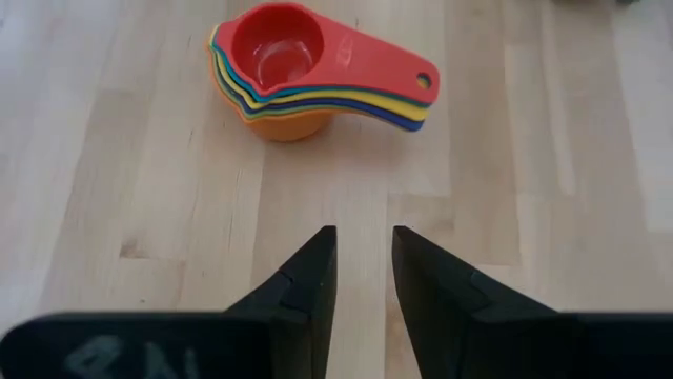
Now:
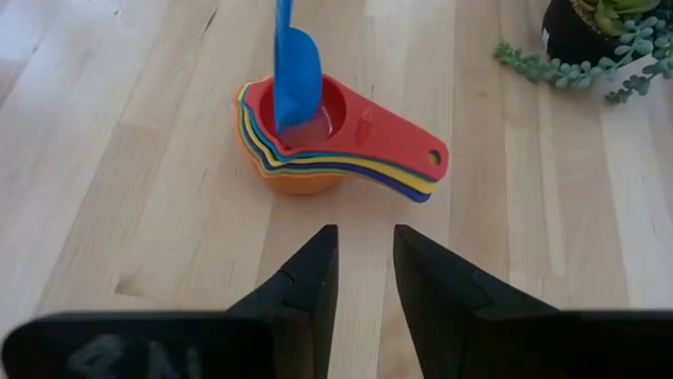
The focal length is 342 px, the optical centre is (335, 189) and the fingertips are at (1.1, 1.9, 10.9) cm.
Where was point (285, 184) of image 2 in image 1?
[272, 130]
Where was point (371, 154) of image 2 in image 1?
[356, 83]
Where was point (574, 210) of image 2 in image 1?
[584, 125]
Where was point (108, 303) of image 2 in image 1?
[115, 268]
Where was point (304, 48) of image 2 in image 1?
out of view
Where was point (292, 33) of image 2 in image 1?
out of view
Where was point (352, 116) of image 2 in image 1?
[331, 45]
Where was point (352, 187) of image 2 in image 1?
[344, 126]
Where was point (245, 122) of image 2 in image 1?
[219, 67]
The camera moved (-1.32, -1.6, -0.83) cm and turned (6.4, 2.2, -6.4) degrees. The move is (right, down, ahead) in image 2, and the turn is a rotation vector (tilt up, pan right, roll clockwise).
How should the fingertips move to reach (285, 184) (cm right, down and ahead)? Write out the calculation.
Same point in image 1: (272, 130)
Lens distortion: small
With the camera's turn undone = (272, 130) rotated by (-6.4, -2.2, 6.4) degrees = (264, 161)
Parallax in y = 161 - 184 = -23 px
Pixels from centre = 161 - 189 = -28 px
Depth = (focal length * move down - pixels from centre * move ahead) / parallax = (342 * (-1.6) - (-28) * (-0.83)) / (-23) = (-547.2 - 23.24) / (-23) = -570.44 / (-23) = 24.8 cm
Right of the camera = (x - centre x) * depth / focal length = (285 - 335) * 24.8 / 342 = -3.6 cm
Down from the camera = (y - centre y) * depth / focal length = (184 - 189) * 24.8 / 342 = -0.4 cm
Offset = (right, down, depth) - fingertips = (-3.6, -0.4, 24.8) - (1.1, 1.9, 10.9) = (-4.7, -2.3, 13.9) cm
Between the fingers? no
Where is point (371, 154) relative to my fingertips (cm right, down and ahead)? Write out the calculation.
Same point in image 1: (356, 83)
Lens distortion: small
With the camera's turn undone = (356, 83) rotated by (-6.4, -2.2, 6.4) degrees = (352, 126)
Parallax in y = 126 - 154 = -28 px
Pixels from centre = 126 - 189 = -63 px
Depth = (focal length * move down - pixels from centre * move ahead) / parallax = (342 * (-1.6) - (-63) * (-0.83)) / (-28) = (-547.2 - 52.29) / (-28) = -599.49 / (-28) = 21.4 cm
Right of the camera = (x - centre x) * depth / focal length = (371 - 335) * 21.4 / 342 = 2.3 cm
Down from the camera = (y - centre y) * depth / focal length = (154 - 189) * 21.4 / 342 = -2.2 cm
Offset = (right, down, depth) - fingertips = (2.3, -2.2, 21.4) - (1.1, 1.9, 10.9) = (1.2, -4.1, 10.5) cm
Between the fingers? no
